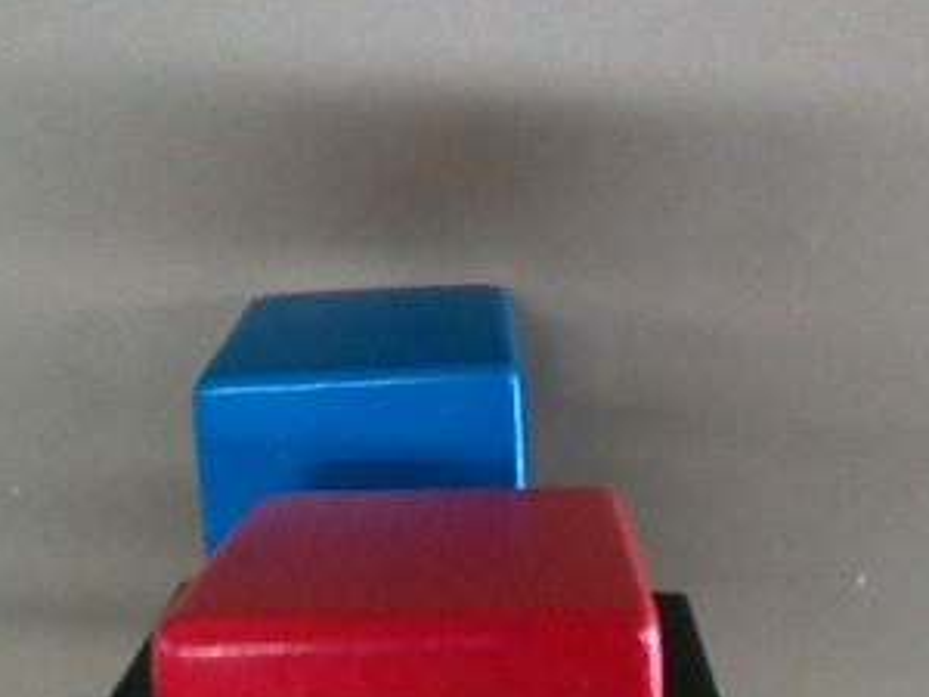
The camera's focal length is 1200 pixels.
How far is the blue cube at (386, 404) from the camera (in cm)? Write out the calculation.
Physical size ≈ 4.9 cm
Edge pixels: (197, 428), (523, 388)
Size in pixels = √((523 − 197)² + (428 − 388)²) = 328 px
Depth = focal length × physical size ÷ size in pixels = 1200 × 4.9 ÷ 328 = 17.9 cm
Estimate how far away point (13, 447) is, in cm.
22.7
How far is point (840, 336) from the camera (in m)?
0.23
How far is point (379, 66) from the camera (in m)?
0.22
